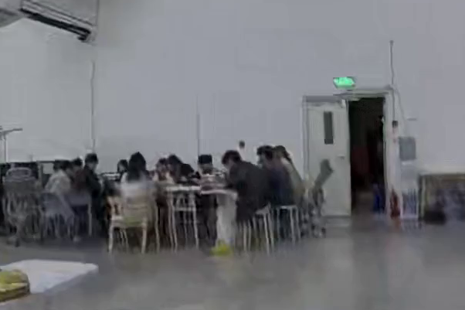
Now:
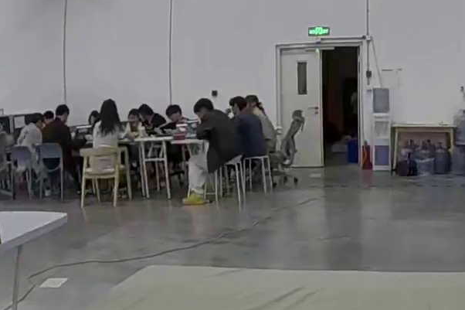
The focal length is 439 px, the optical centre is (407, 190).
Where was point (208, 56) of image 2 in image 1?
[233, 106]
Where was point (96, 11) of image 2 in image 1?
[125, 61]
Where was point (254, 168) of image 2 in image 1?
[282, 218]
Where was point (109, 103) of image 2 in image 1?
[137, 156]
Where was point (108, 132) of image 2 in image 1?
[136, 181]
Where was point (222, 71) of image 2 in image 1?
[248, 121]
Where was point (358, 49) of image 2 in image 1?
[384, 99]
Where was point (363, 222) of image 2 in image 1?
[392, 270]
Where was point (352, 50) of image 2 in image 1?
[378, 100]
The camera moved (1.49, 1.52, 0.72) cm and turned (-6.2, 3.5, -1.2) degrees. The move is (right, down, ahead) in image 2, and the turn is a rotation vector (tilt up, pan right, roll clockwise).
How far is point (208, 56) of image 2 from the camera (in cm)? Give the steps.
Match in image 1: (233, 106)
Lens distortion: too large to triangulate
Depth by eye ≈ 667.6 cm
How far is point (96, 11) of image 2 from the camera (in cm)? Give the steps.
Match in image 1: (125, 61)
Lens distortion: too large to triangulate
Depth by eye ≈ 633.7 cm
